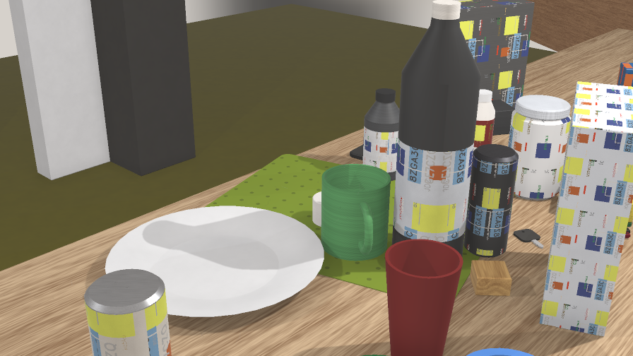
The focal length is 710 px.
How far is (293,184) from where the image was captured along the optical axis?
1.077 meters

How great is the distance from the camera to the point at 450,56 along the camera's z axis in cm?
75.8

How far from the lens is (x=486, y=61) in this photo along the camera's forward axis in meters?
1.290

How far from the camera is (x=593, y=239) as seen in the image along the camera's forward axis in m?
0.701

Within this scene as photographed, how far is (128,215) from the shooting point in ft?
9.436

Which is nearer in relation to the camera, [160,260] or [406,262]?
[406,262]

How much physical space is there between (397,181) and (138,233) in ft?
1.092

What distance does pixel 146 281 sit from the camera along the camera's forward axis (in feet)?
1.985

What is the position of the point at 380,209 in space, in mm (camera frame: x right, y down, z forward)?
(77, 38, 856)

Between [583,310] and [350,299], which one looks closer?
[583,310]

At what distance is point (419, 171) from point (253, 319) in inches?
9.73

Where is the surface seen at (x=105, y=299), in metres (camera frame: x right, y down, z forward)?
(-0.172, 0.099, 0.580)

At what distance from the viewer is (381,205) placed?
2.805ft

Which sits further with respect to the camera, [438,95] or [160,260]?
[160,260]

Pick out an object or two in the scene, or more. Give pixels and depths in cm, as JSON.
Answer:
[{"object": "bottle", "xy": [436, 133], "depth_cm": 78.0}, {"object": "can", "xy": [490, 200], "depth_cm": 84.6}, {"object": "box", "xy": [590, 210], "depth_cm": 69.0}]

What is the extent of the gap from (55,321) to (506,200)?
53.0 cm

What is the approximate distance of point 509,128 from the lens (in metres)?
1.281

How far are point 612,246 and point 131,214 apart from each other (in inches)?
95.41
